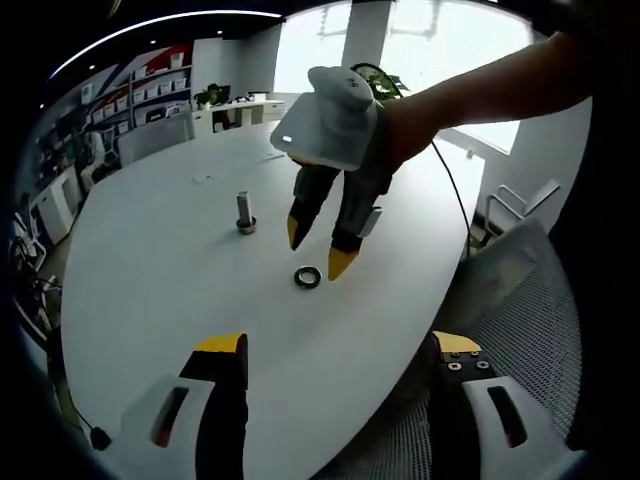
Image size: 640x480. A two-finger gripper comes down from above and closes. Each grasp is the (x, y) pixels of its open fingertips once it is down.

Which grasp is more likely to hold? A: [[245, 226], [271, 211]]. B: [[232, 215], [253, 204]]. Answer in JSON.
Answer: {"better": "B", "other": "misses"}

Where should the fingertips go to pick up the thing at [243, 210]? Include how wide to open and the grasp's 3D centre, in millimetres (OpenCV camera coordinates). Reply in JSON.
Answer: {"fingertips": [[233, 214], [256, 208]], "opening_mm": 39, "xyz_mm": [-137, -53, 310]}

